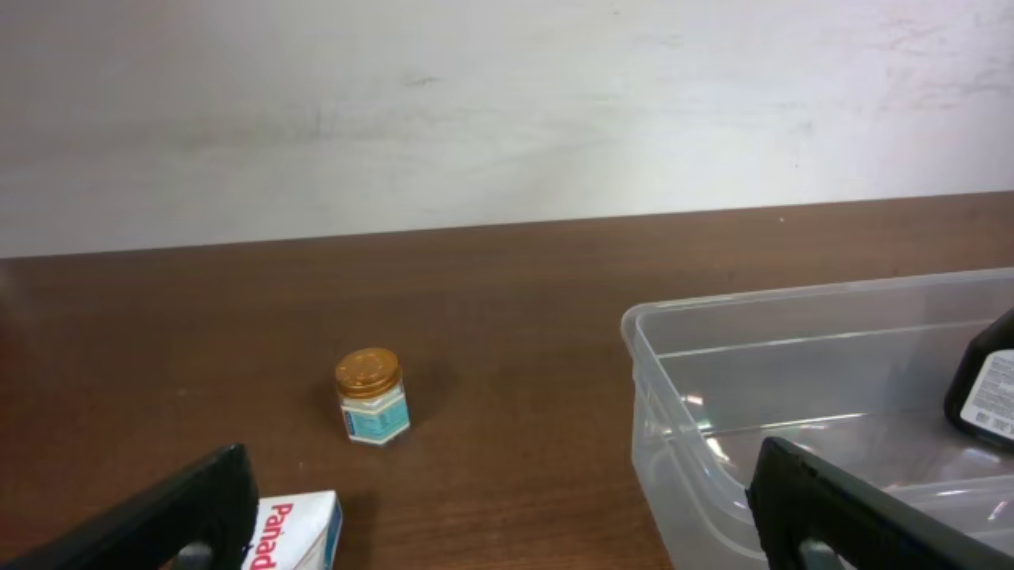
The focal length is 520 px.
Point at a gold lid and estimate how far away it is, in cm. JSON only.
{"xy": [368, 372], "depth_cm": 30.8}
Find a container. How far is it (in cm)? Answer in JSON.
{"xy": [811, 364], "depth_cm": 30.1}
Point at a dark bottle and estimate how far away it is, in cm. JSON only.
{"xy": [979, 395], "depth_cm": 29.6}
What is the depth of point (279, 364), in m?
0.401
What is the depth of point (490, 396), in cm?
36.2
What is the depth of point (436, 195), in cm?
60.7
